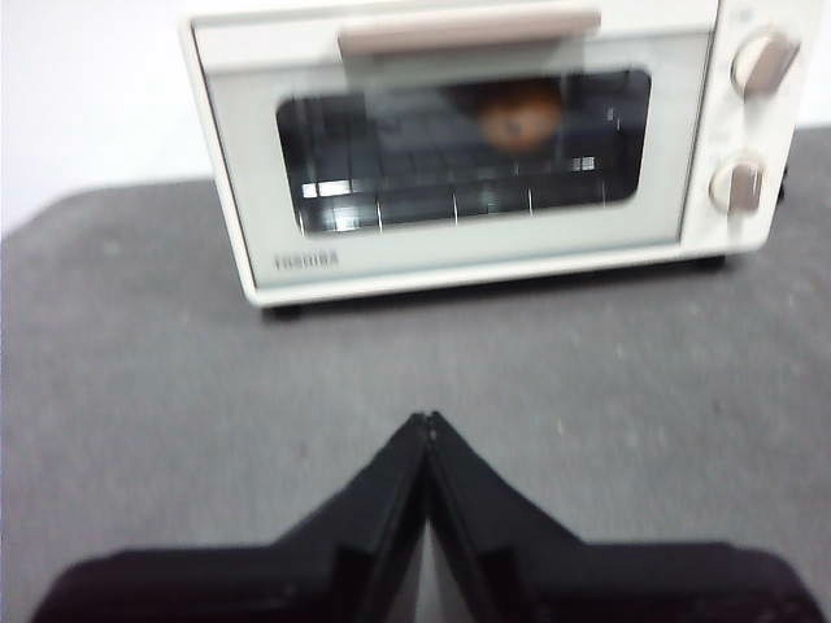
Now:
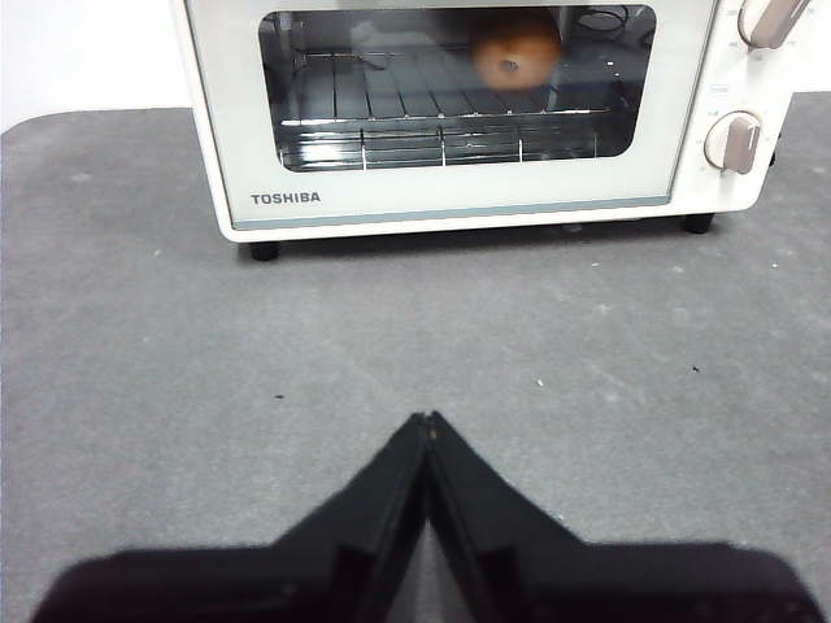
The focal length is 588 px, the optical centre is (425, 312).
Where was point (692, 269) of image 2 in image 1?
[708, 308]
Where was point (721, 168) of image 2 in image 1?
[727, 210]
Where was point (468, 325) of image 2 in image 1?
[486, 373]
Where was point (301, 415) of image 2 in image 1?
[326, 469]
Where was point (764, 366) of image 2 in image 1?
[786, 403]
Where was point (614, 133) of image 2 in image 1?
[620, 179]
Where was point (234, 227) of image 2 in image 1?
[257, 289]
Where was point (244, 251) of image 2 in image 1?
[268, 312]
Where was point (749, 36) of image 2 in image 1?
[743, 89]
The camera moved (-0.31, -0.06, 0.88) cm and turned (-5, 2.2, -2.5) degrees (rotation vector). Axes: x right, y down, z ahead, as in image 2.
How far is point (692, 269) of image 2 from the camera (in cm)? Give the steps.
Match in image 1: (708, 308)
Lens distortion: small
With the camera's turn undone = (708, 308) rotated by (5, -2.2, 2.5) degrees = (683, 269)
Shift in x = 683 - 692 = -9 px, too small to triangulate
Depth ≈ 39.8 cm
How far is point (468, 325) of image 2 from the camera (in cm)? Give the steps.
Match in image 1: (486, 373)
Lens distortion: small
With the camera's turn undone = (486, 373) rotated by (5, -2.2, 2.5) degrees = (461, 323)
Shift in x = 461 - 468 = -7 px, too small to triangulate
Depth ≈ 34.7 cm
